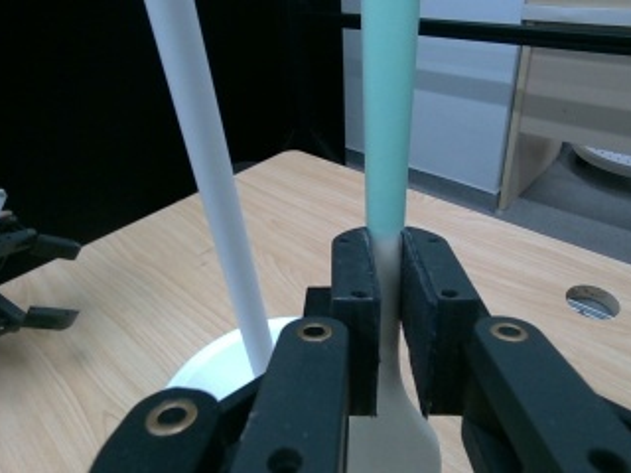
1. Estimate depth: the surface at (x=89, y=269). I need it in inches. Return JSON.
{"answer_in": 22.0}
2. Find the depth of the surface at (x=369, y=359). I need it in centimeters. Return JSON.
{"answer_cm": 7.9}
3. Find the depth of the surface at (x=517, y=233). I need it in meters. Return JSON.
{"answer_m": 0.524}
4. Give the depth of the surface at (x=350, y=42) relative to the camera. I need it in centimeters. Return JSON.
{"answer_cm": 173.3}
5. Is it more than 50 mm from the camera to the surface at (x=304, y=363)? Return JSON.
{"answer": true}
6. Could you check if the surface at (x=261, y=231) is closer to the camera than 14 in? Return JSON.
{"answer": false}
